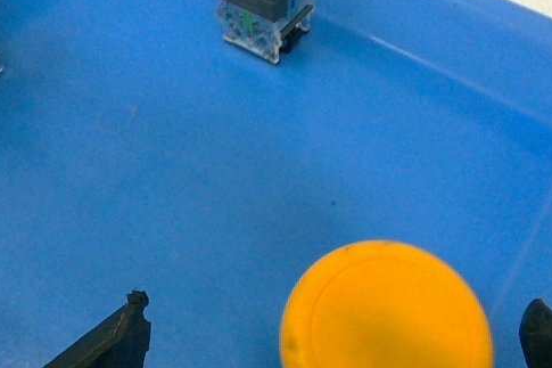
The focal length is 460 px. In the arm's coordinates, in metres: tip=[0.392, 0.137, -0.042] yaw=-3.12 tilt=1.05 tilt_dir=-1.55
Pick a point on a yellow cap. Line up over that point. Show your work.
Yellow cap: at (387, 348)
Where the gripper would land: (331, 317)
Error right in the image: about 0.008 m
Error up in the image: about -0.012 m
Image right, in the arm's axes = (cos(yaw), sin(yaw)) = (cos(-3.12), sin(-3.12)) = (-1.000, -0.022)
Image up, in the arm's axes = (-sin(yaw), cos(yaw)) = (0.022, -1.000)
Move = error right * image right + error up * image up = 0.008 * (-1.000, -0.022) + (-0.012) * (0.022, -1.000) = (-0.008, 0.012) m
Goal = tip + move = (0.392, 0.137) + (-0.008, 0.012) = (0.384, 0.149) m
Length of the move = sqrt((-0.008)^2 + 0.012^2) = 0.014 m
Lined up already (within 0.02 m)? 0.014 < 0.02, so yes
